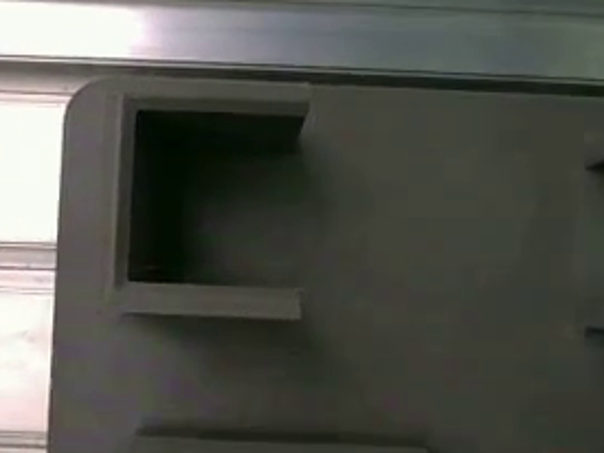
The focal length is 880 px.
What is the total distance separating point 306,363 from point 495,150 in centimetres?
5.9

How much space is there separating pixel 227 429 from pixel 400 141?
0.224ft

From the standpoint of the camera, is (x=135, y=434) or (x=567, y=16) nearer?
(x=135, y=434)

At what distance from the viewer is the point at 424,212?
182 millimetres

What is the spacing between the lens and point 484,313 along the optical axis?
0.593ft

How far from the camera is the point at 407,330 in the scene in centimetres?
17.9

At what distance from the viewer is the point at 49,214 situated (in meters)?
0.183

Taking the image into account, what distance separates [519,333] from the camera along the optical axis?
7.13 inches

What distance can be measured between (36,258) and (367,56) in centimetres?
8.3

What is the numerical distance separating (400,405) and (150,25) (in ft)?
0.315

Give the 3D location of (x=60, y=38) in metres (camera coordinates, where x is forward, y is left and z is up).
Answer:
(0.186, 0.052, 0.041)

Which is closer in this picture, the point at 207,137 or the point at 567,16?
the point at 207,137

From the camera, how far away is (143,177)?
0.492ft

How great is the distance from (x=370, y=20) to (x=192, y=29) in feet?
0.126

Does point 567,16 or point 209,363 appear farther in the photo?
point 567,16

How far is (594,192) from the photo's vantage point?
185 millimetres

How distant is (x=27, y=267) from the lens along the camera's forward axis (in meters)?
0.183

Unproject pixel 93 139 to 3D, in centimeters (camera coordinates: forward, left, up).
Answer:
(17.8, 4.3, 1.8)

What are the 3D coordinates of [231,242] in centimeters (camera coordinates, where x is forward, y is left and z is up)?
(17.8, 1.5, -0.3)

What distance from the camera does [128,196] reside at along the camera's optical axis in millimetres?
140
